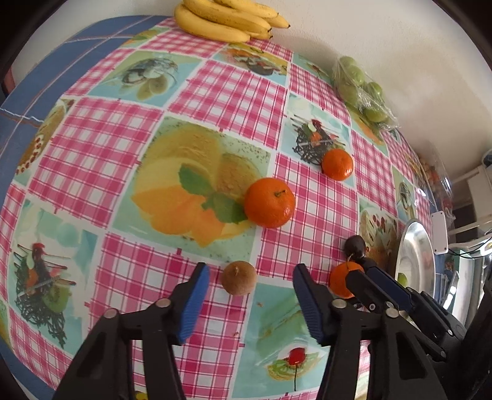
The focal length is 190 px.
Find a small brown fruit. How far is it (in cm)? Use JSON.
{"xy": [238, 278], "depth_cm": 12.2}
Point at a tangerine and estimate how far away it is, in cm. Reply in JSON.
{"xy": [269, 199], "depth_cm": 13.2}
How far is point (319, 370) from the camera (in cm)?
14.1
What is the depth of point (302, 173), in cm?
19.2
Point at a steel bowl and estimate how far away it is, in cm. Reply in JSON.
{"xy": [409, 250], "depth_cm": 24.8}
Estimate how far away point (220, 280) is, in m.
0.136
